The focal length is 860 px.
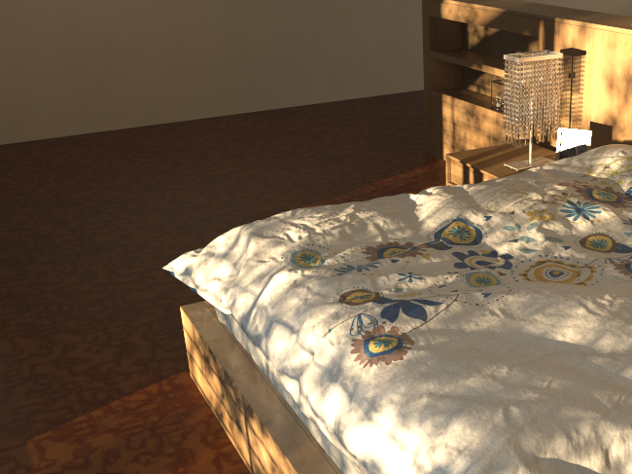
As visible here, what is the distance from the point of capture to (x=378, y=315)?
2.03m

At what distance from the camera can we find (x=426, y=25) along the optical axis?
5.28 meters

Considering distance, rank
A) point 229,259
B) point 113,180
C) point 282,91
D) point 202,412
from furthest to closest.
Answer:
point 282,91
point 113,180
point 202,412
point 229,259

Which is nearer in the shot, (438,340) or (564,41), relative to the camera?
(438,340)

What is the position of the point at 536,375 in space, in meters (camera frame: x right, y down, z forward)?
(0.45, 0.28, 1.71)

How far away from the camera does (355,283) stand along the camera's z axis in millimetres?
2221

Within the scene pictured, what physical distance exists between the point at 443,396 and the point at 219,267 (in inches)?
43.4

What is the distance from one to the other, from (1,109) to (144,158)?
3.88ft

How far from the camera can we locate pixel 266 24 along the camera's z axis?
6.80m

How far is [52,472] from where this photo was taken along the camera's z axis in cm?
260

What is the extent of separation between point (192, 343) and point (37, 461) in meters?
0.58

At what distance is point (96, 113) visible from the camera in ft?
21.4

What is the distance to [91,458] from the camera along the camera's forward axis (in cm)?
264

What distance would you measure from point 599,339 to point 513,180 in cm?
115

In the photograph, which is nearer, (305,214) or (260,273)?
(260,273)

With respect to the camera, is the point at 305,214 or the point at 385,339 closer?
the point at 385,339

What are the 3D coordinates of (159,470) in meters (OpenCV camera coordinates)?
(-0.45, 0.68, 2.55)

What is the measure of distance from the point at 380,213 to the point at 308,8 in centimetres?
451

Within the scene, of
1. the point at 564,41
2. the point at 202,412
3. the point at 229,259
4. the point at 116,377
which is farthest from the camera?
the point at 564,41

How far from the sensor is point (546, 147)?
4.35 m

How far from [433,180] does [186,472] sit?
2.87 meters

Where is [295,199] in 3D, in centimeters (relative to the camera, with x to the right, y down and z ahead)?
(-11, -21, 484)

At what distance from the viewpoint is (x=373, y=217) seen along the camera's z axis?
2.69 meters
